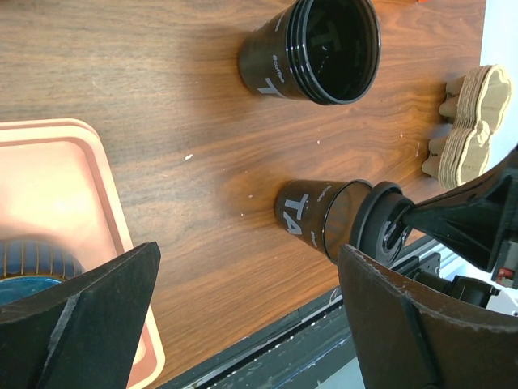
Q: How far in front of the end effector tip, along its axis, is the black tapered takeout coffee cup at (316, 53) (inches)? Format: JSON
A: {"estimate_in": 8.9}
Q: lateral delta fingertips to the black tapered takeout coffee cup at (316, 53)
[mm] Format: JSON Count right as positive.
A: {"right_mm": 60}
